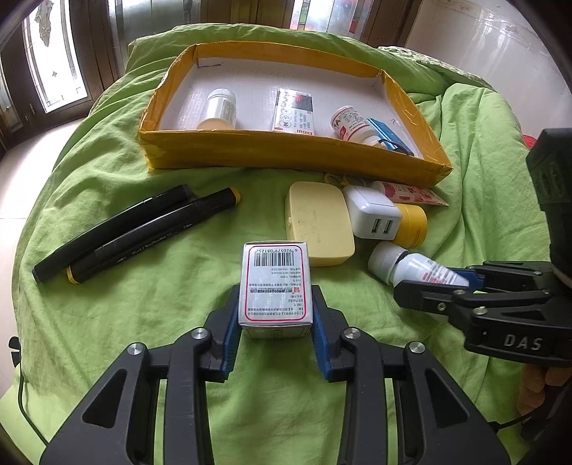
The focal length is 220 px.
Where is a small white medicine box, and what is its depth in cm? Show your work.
Location: (275, 283)
Endpoints: (239, 289), (311, 288)
Size in pixels = √((311 − 239)² + (289 − 288)²) = 72 px
True size ≈ 3.4 cm
Distance = focal length × true size ÷ size in pixels = 220 × 3.4 ÷ 72 = 10.4 cm
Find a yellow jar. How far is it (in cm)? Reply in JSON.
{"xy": [413, 225], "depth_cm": 15.2}
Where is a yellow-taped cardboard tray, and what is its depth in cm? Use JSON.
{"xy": [286, 150], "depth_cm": 16.0}
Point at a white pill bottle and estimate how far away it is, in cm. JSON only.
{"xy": [411, 268], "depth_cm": 12.8}
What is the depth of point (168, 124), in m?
0.179
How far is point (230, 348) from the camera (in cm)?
7.6
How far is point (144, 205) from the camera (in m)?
0.135
